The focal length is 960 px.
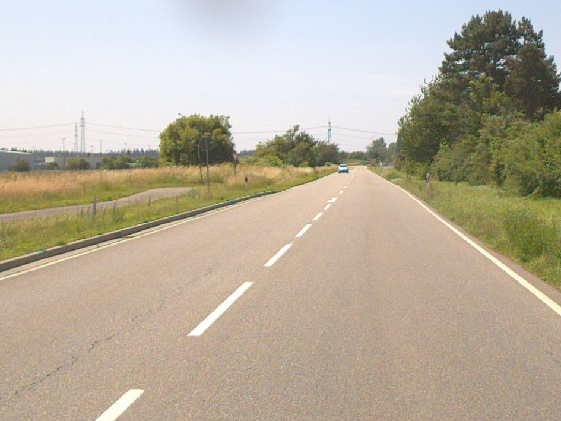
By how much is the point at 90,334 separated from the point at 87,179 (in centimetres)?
5018

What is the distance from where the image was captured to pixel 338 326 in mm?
9091

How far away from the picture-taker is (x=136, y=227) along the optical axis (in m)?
23.9

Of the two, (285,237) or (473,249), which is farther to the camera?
(285,237)

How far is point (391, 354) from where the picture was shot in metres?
7.75

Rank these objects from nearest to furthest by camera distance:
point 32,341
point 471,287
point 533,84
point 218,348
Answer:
point 218,348
point 32,341
point 471,287
point 533,84

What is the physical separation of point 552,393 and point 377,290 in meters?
5.40

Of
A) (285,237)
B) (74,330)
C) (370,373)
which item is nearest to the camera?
(370,373)

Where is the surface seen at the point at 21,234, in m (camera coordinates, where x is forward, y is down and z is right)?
(21.38, 0.46, -5.52)

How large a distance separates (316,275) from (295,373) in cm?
620

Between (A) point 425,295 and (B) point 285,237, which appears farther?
(B) point 285,237

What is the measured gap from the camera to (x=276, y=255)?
53.7ft

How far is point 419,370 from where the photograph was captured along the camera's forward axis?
7.15m

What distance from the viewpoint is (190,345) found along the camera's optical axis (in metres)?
8.39

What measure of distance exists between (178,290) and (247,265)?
2.79m

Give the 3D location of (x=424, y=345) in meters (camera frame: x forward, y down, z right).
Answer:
(8.11, 1.09, 1.22)

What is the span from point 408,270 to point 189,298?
3795mm

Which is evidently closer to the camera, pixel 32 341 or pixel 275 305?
pixel 32 341

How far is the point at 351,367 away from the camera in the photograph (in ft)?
23.9

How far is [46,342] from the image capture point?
8.96 m

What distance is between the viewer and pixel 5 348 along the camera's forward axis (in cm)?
874

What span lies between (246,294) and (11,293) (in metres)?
3.20

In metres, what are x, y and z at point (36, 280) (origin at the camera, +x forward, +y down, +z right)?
(14.11, 0.93, -3.42)
